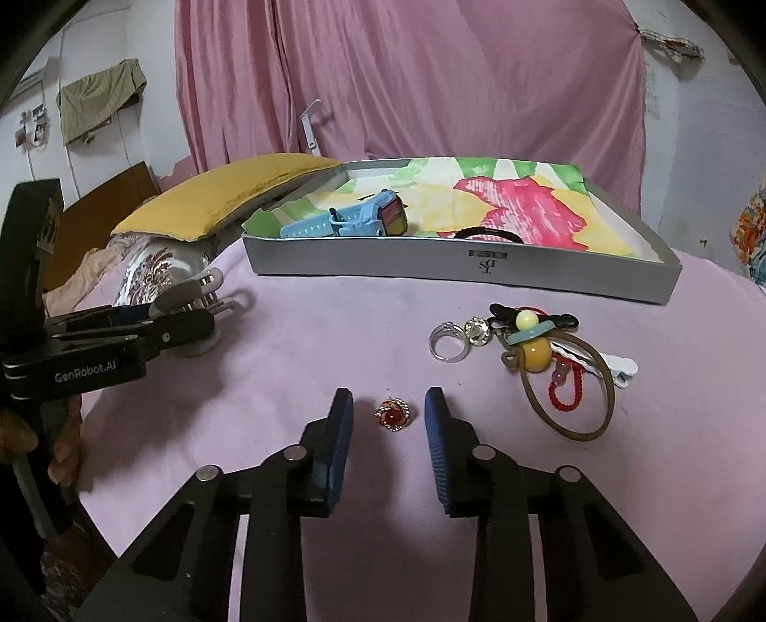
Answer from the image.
Which sits closer to the camera, the white clip at pixel (620, 371) or the watch at pixel (354, 221), in this frame?
A) the white clip
B) the watch
A

Can you tell how far the brooch at pixel (394, 414) is from the camera?
A) 3 centimeters
B) 12 centimeters
C) 24 centimeters
D) 6 centimeters
B

The box at pixel (460, 271) is how far from the camera?
A) 18 centimeters
B) 85 centimeters
C) 185 centimeters
D) 39 centimeters
A

Length of the straight line joining the box at pixel (460, 271) and the brooch at pixel (394, 414)?
A) 10 centimeters
B) 22 centimeters
A

Estimate the real-world distance between the white clip at pixel (620, 371) and the watch at pixel (354, 221).
A) 19 centimeters
B) 9 centimeters
A

